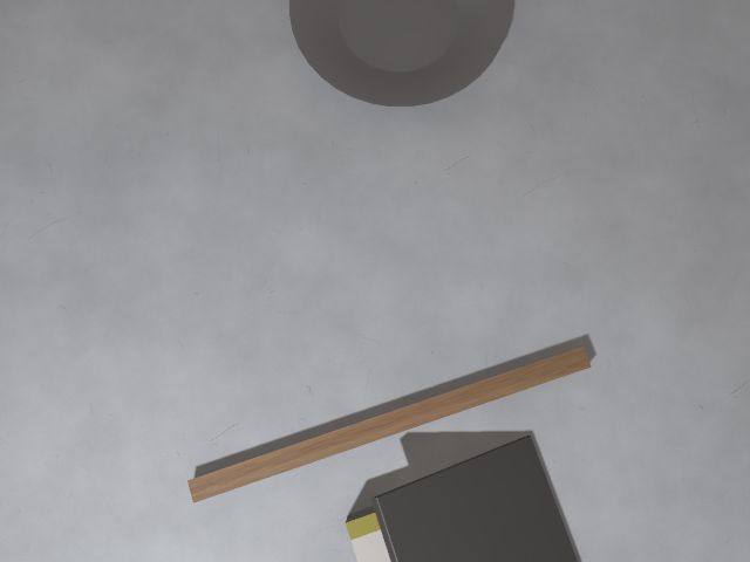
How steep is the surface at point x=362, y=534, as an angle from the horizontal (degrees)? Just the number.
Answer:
0
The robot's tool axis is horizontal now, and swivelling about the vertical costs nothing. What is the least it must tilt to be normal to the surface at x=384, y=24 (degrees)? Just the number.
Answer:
90
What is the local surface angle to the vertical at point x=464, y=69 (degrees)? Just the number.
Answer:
67
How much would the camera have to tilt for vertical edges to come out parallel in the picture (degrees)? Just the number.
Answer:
78
